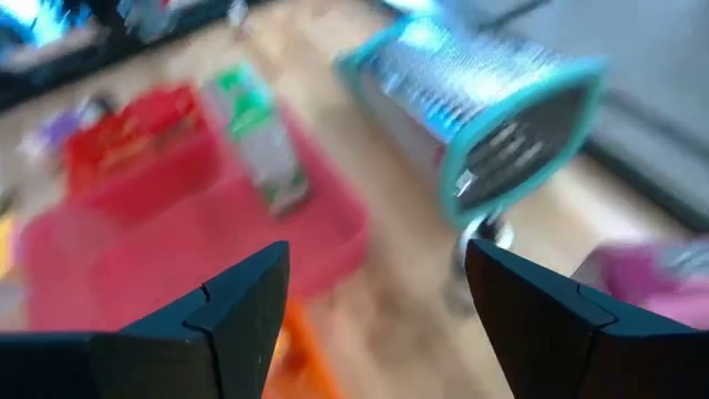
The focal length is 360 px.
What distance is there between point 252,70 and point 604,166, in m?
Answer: 0.44 m.
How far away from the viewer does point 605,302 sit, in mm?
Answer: 67 mm.
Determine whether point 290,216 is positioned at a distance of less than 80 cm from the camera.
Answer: Yes.
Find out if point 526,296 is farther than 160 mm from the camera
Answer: No.
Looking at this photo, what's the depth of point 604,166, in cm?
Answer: 34 cm.
